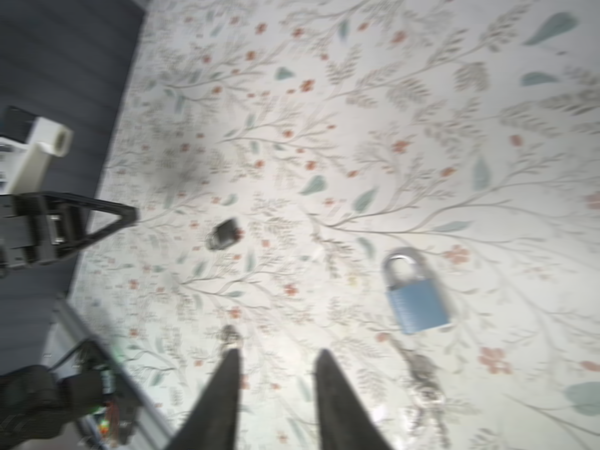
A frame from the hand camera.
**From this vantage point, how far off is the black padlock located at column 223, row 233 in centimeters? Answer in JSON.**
{"answer_cm": 33.6}

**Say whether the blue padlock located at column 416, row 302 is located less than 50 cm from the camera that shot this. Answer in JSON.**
{"answer": true}

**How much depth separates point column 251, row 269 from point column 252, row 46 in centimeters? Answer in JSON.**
{"answer_cm": 5.5}

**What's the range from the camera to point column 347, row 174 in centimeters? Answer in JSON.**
{"answer_cm": 27.8}

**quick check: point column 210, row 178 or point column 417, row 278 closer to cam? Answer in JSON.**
{"answer": "point column 417, row 278"}

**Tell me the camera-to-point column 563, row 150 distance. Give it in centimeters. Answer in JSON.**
{"answer_cm": 20.3}

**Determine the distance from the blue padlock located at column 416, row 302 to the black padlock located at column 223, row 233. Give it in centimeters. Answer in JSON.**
{"answer_cm": 23.7}

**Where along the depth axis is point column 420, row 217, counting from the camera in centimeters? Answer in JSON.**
{"answer_cm": 24.0}

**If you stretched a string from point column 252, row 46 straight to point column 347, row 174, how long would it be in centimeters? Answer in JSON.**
{"answer_cm": 25.8}

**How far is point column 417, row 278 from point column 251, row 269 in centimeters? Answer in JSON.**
{"answer_cm": 18.6}

